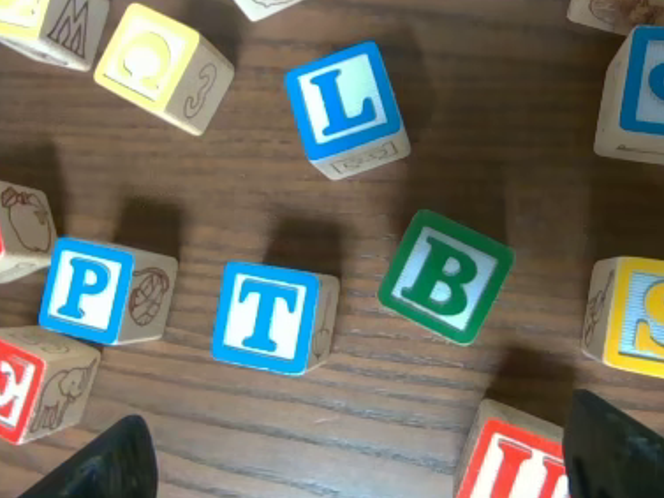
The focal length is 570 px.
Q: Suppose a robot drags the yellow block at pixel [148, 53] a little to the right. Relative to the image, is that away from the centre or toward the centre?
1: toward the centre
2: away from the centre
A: 1
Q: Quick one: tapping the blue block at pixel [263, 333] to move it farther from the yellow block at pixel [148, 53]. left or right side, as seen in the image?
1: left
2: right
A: 1
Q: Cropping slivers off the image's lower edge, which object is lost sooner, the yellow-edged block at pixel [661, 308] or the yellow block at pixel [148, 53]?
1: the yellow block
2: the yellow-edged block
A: 2
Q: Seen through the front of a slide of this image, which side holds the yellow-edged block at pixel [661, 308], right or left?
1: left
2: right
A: 2
